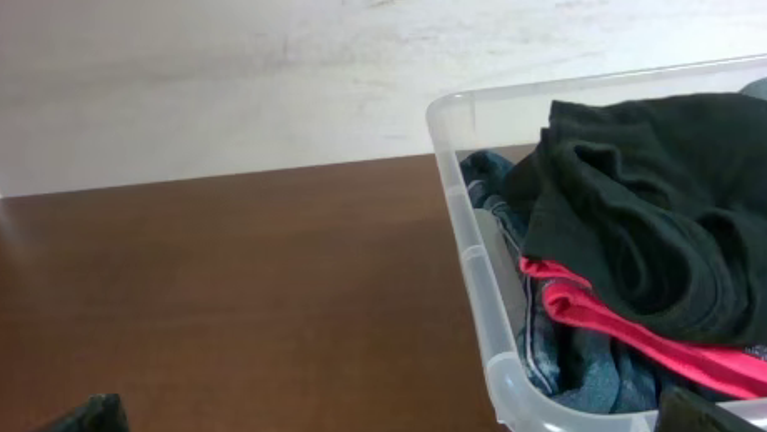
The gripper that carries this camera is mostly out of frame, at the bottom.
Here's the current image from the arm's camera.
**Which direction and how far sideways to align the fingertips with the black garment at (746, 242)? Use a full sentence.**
The left-right offset of the black garment at (746, 242) with respect to the end effector is 123 millimeters right.

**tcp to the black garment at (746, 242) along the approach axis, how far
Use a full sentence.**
The forward offset of the black garment at (746, 242) from the gripper's fingertips along the gripper's axis is 97 millimeters.

